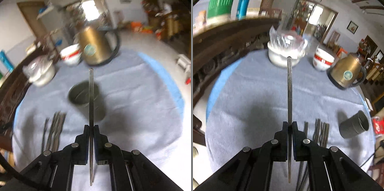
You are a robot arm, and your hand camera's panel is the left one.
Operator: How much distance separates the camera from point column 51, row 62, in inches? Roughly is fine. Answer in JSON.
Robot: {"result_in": 18}
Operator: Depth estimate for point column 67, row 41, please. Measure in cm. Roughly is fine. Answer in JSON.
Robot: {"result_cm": 215}
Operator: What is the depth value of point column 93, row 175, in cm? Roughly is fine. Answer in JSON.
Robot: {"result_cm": 15}
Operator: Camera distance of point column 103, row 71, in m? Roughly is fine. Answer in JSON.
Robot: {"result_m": 0.39}
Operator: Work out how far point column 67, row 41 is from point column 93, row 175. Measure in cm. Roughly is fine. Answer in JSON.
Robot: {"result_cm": 276}
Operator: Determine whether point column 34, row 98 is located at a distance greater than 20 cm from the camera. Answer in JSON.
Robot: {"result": true}
